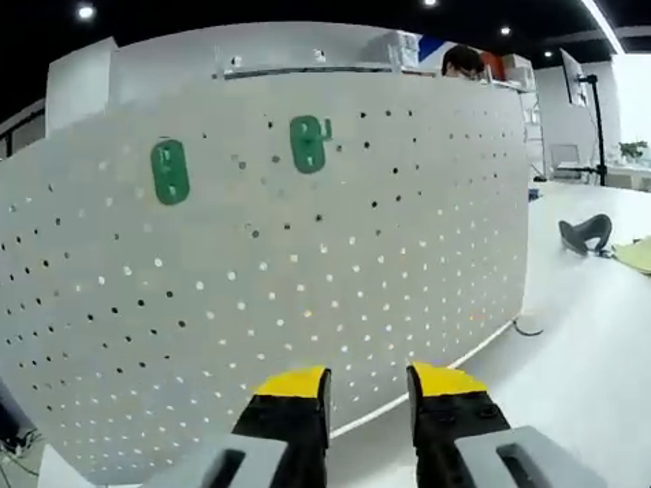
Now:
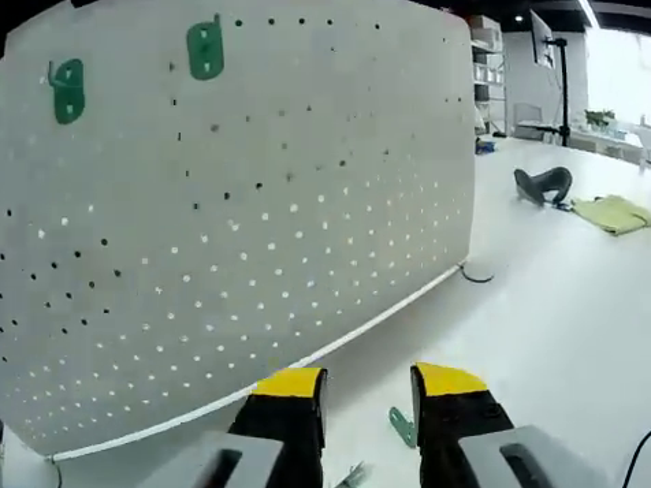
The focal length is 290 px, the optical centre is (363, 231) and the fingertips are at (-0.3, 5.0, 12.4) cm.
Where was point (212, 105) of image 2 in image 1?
[313, 195]
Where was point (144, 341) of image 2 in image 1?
[202, 386]
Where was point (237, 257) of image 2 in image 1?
[301, 314]
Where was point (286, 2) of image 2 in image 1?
[374, 94]
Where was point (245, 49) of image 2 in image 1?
[340, 141]
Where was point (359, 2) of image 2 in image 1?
[432, 89]
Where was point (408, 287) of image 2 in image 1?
[458, 339]
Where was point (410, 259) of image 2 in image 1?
[461, 312]
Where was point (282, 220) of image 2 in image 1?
[345, 280]
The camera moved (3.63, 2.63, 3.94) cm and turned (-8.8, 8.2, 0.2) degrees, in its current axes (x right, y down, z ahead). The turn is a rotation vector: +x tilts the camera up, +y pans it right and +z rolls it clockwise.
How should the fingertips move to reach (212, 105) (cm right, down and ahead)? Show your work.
Match in image 1: (313, 195)
Lens distortion: too large to triangulate
Estimated depth ~ 16.6 cm
Right of the camera ~ -10.4 cm
Down from the camera ~ -8.7 cm
From the fingertips = (right, down, depth) - fingertips = (-10.4, -8.7, 16.6) - (-0.3, 5.0, 12.4) = (-10.1, -13.7, 4.2) cm
Would closing now pinch that exact spot? no
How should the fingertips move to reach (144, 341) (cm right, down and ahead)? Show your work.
Match in image 1: (202, 386)
Lens distortion: too large to triangulate
Estimated depth ~ 17.4 cm
Right of the camera ~ -17.9 cm
Down from the camera ~ 8.9 cm
From the fingertips = (right, down, depth) - fingertips = (-17.9, 8.9, 17.4) - (-0.3, 5.0, 12.4) = (-17.6, 3.9, 5.0) cm
Would closing now pinch that exact spot? no
